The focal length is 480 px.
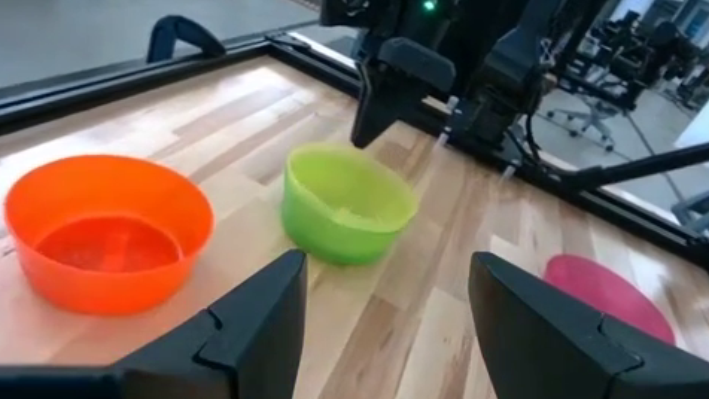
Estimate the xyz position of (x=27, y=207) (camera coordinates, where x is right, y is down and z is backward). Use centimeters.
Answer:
(-20.2, 0.5, -29.6)

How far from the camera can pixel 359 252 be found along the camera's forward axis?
40.2cm

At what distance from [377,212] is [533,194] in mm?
315

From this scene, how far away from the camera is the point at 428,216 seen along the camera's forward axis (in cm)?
52.4

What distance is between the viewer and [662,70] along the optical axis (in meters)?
1.675

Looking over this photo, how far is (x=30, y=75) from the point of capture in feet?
6.889

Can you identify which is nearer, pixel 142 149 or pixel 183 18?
pixel 142 149

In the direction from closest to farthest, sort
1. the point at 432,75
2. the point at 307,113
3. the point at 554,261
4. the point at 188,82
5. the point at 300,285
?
the point at 300,285
the point at 432,75
the point at 554,261
the point at 188,82
the point at 307,113

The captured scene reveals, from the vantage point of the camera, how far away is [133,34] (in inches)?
112.44

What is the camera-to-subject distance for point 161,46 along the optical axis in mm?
625

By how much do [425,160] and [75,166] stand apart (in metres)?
0.432

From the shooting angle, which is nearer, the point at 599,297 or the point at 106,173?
the point at 106,173

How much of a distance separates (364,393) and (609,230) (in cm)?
51.6

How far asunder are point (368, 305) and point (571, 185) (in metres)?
0.462

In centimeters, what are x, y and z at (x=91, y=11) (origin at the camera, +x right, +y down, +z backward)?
(-161.2, -115.6, -291.4)

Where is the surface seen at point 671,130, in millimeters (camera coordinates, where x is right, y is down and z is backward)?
(2908, -636, -4390)

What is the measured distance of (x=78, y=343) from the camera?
0.869 ft

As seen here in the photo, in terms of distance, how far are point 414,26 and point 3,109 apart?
33.9 centimetres

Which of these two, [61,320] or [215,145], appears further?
[215,145]

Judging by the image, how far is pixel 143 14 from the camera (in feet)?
10.446

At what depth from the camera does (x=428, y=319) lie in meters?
0.387

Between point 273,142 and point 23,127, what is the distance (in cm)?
23.2

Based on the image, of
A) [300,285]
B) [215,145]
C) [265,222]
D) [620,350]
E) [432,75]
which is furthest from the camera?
[215,145]
